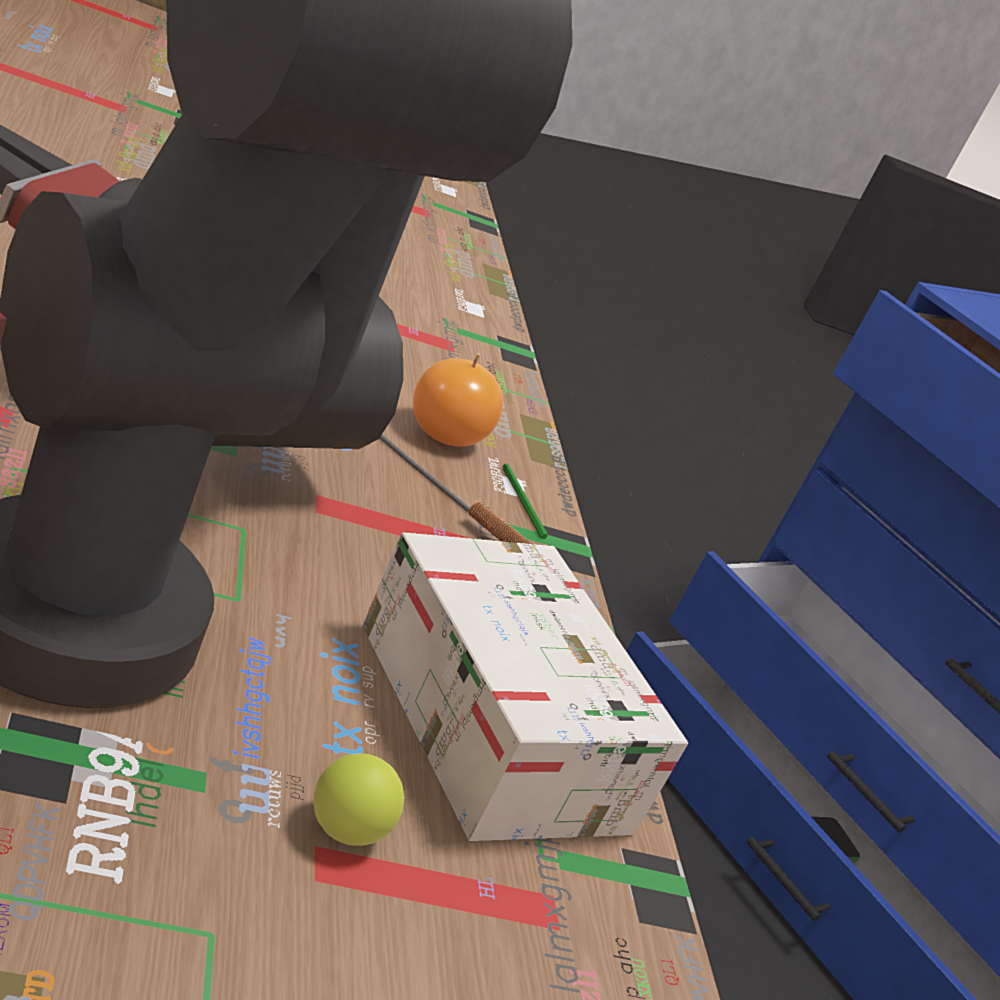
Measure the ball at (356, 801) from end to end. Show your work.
Physical size ~ 3.9 cm
Endpoints: (337, 840), (379, 758)
Apparent size = sqrt((379 - 337)**2 + (840 - 758)**2) = 92 px
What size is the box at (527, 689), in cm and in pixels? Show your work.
Physical size ~ 17.2 cm
Endpoints: (451, 537), (600, 835)
Apparent size = sqrt((600 - 451)**2 + (835 - 537)**2) = 333 px
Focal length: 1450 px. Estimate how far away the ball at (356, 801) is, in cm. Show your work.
Distance = focal length * physical size / apparent size = 1450 * 3.9 / 92 = 61.5 cm
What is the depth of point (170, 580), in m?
0.696
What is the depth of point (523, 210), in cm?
367.8
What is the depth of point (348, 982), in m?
0.579
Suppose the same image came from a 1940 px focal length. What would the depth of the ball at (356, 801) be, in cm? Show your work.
Distance = focal length * physical size / apparent size = 1940 * 3.9 / 92 = 82.2 cm
